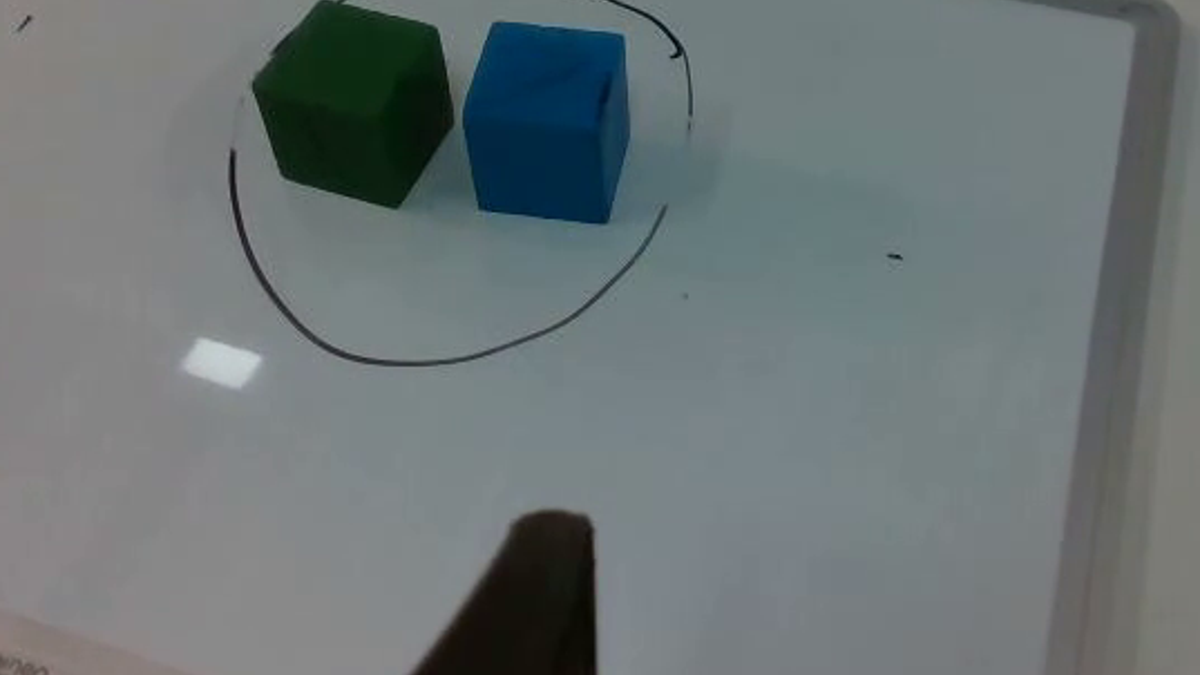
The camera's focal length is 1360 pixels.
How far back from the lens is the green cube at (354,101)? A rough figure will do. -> ~465 mm
